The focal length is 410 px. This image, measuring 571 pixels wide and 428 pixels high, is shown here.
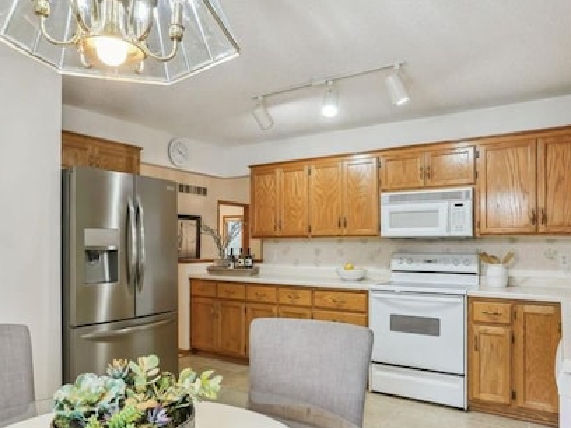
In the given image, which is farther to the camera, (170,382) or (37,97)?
(37,97)

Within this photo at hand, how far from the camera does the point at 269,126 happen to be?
3.32 metres

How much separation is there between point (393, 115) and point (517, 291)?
1.80 metres

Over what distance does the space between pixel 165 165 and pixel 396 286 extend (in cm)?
261

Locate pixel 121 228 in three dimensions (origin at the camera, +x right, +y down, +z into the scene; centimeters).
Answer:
(-117, 11, 287)

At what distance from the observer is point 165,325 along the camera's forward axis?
10.3 feet

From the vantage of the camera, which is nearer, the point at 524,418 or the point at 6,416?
the point at 6,416

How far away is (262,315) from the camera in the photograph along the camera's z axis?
391 cm

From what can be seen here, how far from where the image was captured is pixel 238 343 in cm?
404

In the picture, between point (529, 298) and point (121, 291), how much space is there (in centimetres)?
282

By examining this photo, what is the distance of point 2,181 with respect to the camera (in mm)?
2486

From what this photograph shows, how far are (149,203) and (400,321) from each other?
215 centimetres

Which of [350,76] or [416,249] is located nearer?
[350,76]

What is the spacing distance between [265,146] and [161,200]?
1.83m

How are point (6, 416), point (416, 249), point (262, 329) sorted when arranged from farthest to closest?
point (416, 249) > point (262, 329) > point (6, 416)

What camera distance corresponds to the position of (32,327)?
250cm

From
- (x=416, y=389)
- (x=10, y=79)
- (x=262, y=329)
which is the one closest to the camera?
(x=262, y=329)

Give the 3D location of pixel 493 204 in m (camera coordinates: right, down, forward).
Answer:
(1.65, -0.06, 3.29)

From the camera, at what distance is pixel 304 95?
10.7 feet

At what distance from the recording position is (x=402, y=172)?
3663 mm

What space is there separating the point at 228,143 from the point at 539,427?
3.86m

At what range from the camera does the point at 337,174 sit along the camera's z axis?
13.1 feet

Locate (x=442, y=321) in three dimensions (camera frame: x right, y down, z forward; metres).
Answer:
(1.18, 0.81, 3.02)
